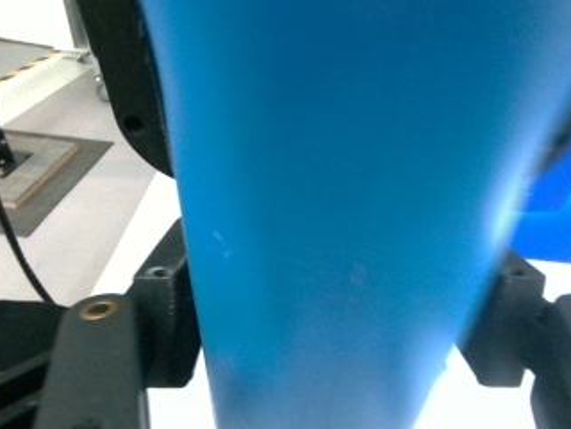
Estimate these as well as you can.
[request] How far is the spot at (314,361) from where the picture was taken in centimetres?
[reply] 6
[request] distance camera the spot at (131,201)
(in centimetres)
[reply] 131
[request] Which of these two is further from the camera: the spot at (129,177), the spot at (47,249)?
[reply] spot at (129,177)
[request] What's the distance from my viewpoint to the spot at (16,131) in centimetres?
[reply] 159
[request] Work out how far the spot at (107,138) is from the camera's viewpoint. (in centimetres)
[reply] 162
